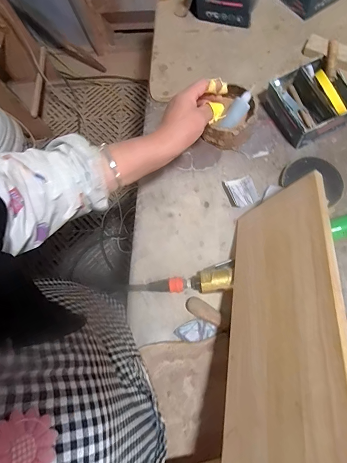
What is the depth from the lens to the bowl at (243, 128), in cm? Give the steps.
Edge pixels: (243, 87), (213, 145)
Real size across the view ≈ 13.5 cm
Size in pixels = √((243 - 213)² + (145 - 87)²) = 65 px
Focal length ≈ 310 px
Depth = focal length · real size / size in pixels = 310 · 13.5 / 65 = 64.4 cm
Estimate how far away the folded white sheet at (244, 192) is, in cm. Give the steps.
Edge pixels: (235, 178), (248, 206)
Real size across the view ≈ 6.1 cm
Size in pixels = √((248 - 235)² + (206 - 178)²) = 31 px
Depth = focal length · real size / size in pixels = 310 · 6.1 / 31 = 61.0 cm
